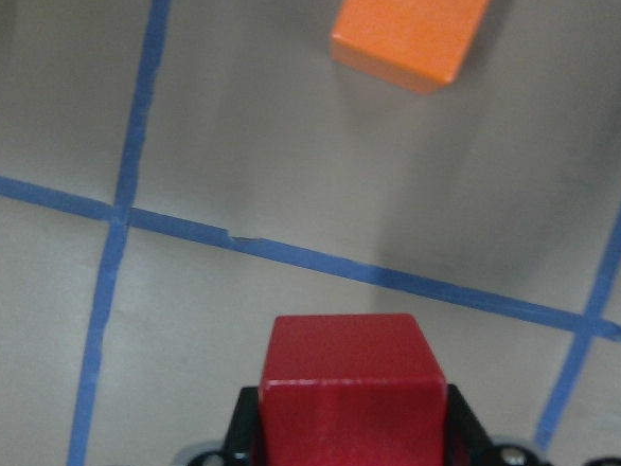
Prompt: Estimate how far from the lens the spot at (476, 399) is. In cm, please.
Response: 26.2 cm

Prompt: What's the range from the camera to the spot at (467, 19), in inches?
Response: 7.1 in

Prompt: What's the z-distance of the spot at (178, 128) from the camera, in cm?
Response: 24.0 cm

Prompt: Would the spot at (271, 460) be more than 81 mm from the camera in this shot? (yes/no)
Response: Yes

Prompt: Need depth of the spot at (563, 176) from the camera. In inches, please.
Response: 9.4 in

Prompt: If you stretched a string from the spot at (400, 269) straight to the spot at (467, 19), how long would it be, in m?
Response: 0.119 m

